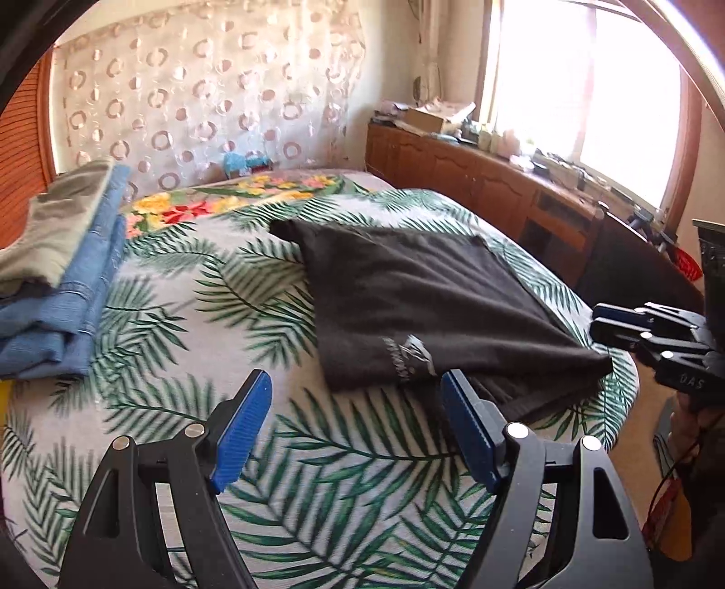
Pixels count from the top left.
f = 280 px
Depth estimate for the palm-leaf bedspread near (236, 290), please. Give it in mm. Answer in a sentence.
The palm-leaf bedspread near (236, 290) has a depth from the camera of 231 millimeters.
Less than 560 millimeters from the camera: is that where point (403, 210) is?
yes
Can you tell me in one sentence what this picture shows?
A dark garment is spread out on a bed with a leaf-patterned cover, with gripper fingers in the foreground.
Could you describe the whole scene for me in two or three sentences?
This is a bedroom where a dark piece of clothing lies on a bed covered in a green and white leaf print, with folded clothes stacked on the left. A long wooden cabinet topped with assorted items runs beneath a bright window on the right. Black gripper fingers reach in from the bottom, and another dark mechanical gripper is partly visible at the right edge.
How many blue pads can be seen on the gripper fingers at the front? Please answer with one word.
Two
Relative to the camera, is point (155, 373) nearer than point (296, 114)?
yes
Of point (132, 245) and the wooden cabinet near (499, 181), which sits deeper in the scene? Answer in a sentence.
Of the two, point (132, 245) and the wooden cabinet near (499, 181), the farther is the wooden cabinet near (499, 181).
